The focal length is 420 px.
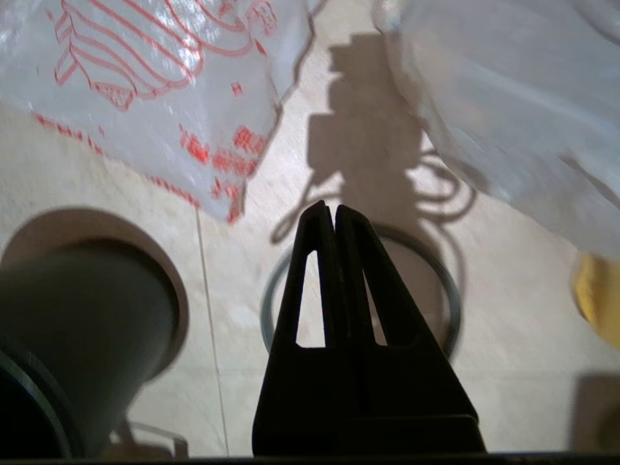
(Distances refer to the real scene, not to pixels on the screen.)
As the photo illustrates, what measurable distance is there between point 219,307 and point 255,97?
0.294 m

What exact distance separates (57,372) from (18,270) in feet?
0.462

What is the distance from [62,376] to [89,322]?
0.237 ft

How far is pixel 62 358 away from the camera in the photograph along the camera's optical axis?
0.334 meters

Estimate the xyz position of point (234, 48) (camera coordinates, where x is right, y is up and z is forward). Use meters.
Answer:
(-0.066, 0.160, 0.359)

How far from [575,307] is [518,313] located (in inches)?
2.69

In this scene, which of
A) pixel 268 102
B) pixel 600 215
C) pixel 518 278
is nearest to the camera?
pixel 600 215

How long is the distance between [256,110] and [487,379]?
451 mm

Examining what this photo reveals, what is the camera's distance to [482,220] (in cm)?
49.9

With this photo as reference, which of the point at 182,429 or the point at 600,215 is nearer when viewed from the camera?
the point at 600,215

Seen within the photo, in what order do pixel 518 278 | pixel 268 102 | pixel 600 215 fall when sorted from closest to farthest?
pixel 600 215 < pixel 268 102 < pixel 518 278

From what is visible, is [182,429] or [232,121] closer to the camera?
[232,121]

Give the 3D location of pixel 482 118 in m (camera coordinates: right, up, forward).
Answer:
(0.145, 0.096, 0.353)

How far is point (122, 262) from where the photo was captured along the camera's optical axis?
49.9 cm

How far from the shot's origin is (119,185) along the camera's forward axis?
0.529m

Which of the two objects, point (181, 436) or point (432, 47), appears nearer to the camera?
point (432, 47)

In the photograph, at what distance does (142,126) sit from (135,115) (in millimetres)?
12

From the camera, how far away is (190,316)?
56.8 centimetres

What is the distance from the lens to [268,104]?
40.9 centimetres

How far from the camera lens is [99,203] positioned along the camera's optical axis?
538 mm

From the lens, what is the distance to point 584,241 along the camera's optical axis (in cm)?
34.4

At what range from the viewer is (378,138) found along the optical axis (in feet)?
1.589

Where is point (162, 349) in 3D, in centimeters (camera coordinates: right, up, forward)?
(-18.8, -14.8, 52.1)
